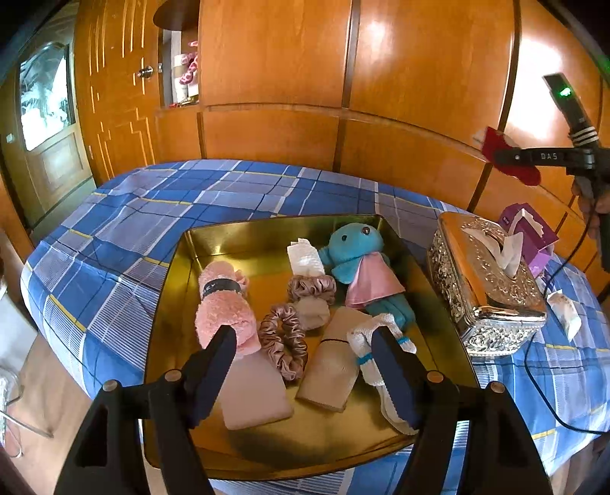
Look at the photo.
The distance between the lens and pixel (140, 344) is 20.8 cm.
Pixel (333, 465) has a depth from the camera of 13.9 cm.
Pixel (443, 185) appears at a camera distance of 49.0 cm.
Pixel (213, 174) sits 50.8 cm from the camera.
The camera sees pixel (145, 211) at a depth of 39.7 cm.
